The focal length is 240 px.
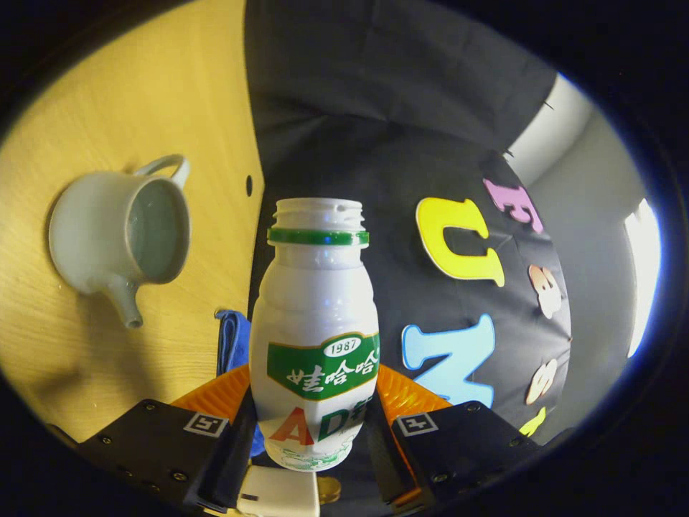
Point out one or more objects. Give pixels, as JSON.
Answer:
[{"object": "teapot", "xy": [119, 233]}, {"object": "water bottle", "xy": [316, 337]}, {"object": "wooden table", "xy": [87, 108]}]

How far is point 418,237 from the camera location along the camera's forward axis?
0.588 metres

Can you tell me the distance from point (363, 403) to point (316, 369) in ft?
0.130

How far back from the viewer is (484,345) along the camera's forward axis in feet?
1.583

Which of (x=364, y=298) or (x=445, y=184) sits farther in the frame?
(x=445, y=184)

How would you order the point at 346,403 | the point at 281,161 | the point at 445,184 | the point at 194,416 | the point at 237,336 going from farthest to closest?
the point at 445,184
the point at 281,161
the point at 237,336
the point at 346,403
the point at 194,416

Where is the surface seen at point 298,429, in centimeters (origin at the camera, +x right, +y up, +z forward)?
(-1.5, -7.9, 6.8)

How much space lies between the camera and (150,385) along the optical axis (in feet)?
0.398

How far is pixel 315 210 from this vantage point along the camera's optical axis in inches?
2.90

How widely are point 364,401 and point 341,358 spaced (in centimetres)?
3.6

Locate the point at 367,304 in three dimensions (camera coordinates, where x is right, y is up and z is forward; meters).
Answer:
(0.009, -0.019, 0.081)

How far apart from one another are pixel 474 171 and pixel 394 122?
0.371 metres

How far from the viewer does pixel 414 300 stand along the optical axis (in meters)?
0.509

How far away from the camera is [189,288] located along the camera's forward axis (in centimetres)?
23.8

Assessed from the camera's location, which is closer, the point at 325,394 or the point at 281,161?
the point at 325,394

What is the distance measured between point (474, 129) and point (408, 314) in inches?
37.73

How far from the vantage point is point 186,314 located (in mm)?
222

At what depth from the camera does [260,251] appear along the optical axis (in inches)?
21.07
